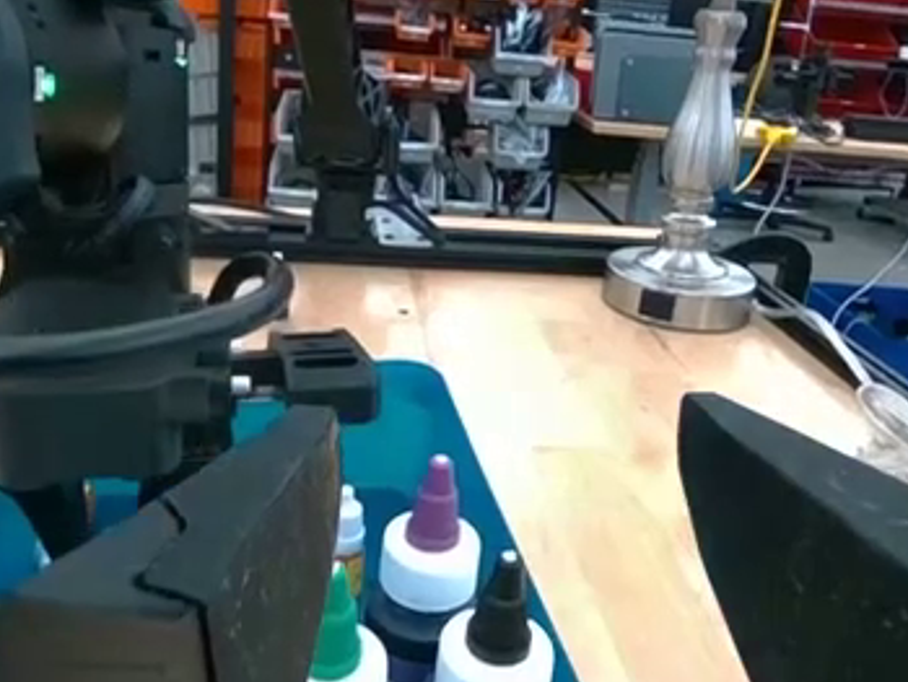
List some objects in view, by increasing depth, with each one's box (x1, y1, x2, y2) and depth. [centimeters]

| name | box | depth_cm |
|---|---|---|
| gray metal box | [591, 21, 695, 124] | 219.3 |
| red storage bin | [817, 93, 885, 119] | 294.3 |
| red storage bin | [781, 16, 900, 62] | 321.6 |

